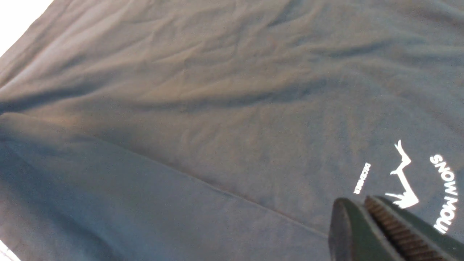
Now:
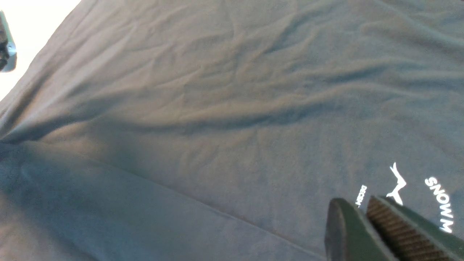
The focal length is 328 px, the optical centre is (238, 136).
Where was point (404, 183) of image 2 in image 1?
[409, 161]
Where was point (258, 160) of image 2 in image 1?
[260, 137]
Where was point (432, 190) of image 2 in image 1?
[437, 168]
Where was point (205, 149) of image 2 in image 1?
[206, 126]
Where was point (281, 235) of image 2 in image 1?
[282, 212]
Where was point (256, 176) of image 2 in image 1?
[258, 153]
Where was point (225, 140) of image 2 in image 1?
[226, 117]
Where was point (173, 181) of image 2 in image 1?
[173, 158]
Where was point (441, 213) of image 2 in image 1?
[446, 190]
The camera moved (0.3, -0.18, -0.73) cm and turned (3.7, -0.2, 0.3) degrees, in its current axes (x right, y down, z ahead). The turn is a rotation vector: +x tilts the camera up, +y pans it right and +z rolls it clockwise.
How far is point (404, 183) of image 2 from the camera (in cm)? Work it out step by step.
Same point in image 1: (409, 161)
Lens distortion: small
Without the rotation = (409, 161) rotated by (-3.7, 0.2, -0.3) degrees = (412, 182)
Disparity in x = 412 - 404 = 8 px, too small to triangulate
Depth by eye ≈ 29.9 cm
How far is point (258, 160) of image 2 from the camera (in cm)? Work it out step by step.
Same point in image 1: (260, 137)
Lens distortion: small
Without the rotation = (260, 137) rotated by (-3.7, 0.2, -0.3) degrees = (261, 158)
Disparity in x = 261 - 258 = 3 px, too small to triangulate
Depth by eye ≈ 32.9 cm
